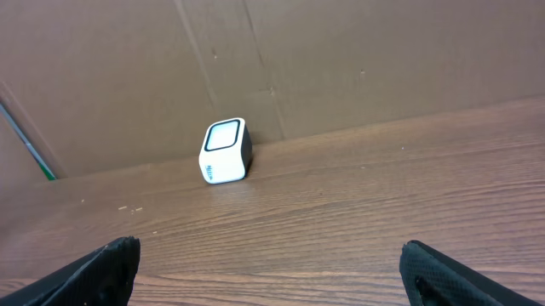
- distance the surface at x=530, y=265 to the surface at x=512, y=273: 0.7 inches
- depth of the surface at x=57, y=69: 29.2 inches
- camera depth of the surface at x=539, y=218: 11.3 inches
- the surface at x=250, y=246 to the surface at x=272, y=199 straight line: 4.0 inches
